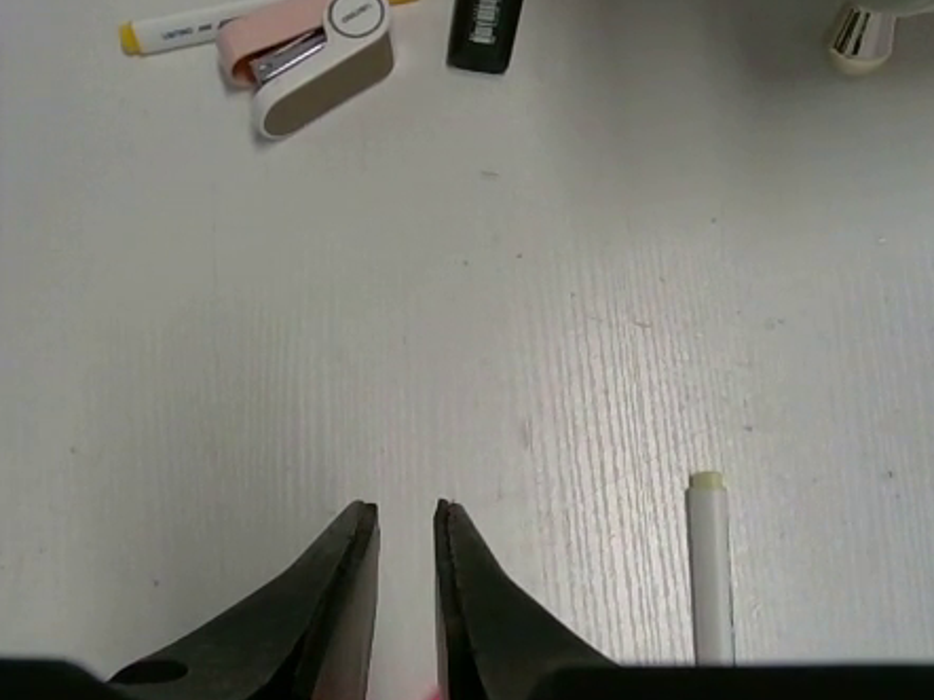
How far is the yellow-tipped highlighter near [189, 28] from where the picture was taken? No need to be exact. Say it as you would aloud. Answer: thirty-three centimetres
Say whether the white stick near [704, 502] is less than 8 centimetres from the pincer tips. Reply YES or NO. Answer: NO
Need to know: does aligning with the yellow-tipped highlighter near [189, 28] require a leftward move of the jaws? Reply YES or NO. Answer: YES
